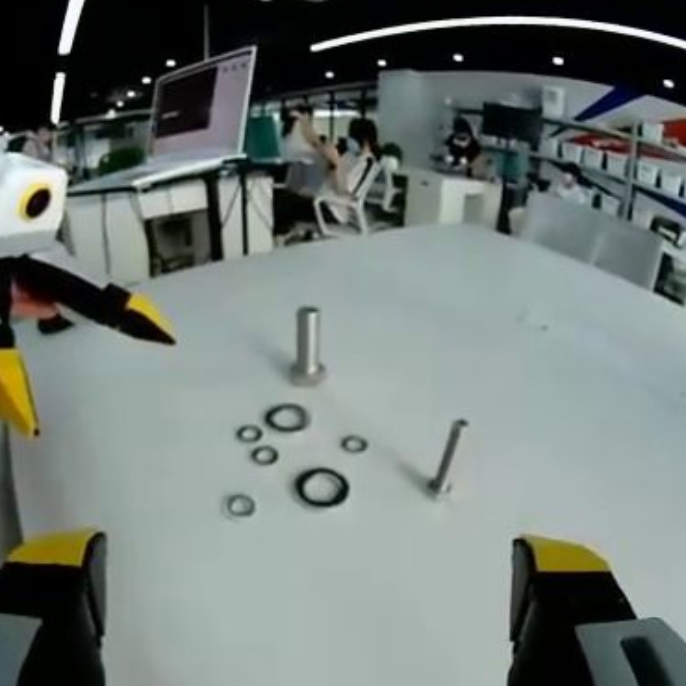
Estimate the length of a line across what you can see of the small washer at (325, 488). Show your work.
Real size ≈ 3.4 cm
Opposite edges: (295, 488), (349, 488)
Size in the image = 349 − 295 = 54 px
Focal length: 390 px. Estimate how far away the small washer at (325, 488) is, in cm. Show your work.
Depth = focal length × real size ÷ size in the image = 390 × 3.4 ÷ 54 = 24.6 cm
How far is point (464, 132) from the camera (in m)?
3.303
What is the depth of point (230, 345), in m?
0.405
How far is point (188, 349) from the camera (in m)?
0.400
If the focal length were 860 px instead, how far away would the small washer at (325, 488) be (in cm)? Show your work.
Depth = focal length × real size ÷ size in the image = 860 × 3.4 ÷ 54 = 54.1 cm
